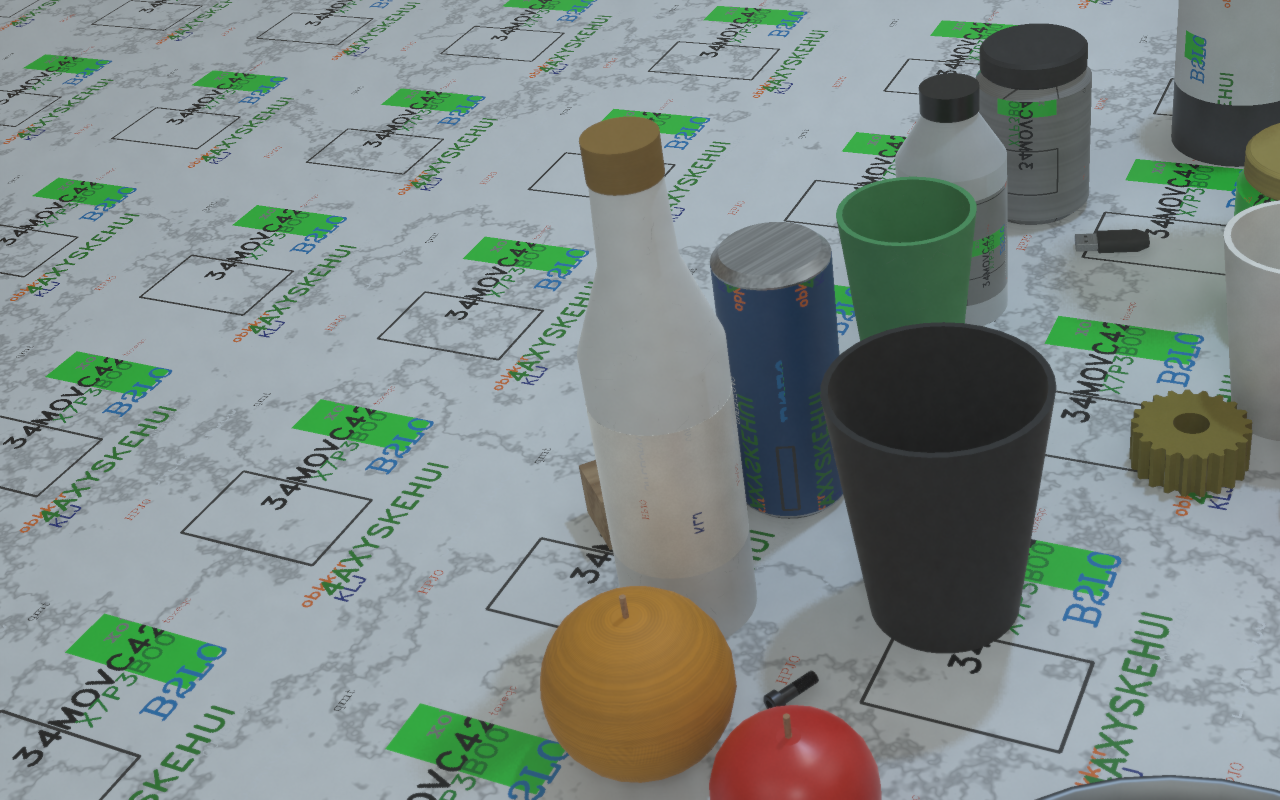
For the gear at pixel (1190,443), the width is 5.2 cm.
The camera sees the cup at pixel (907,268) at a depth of 79.1 cm.
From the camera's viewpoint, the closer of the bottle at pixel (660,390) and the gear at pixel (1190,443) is the bottle.
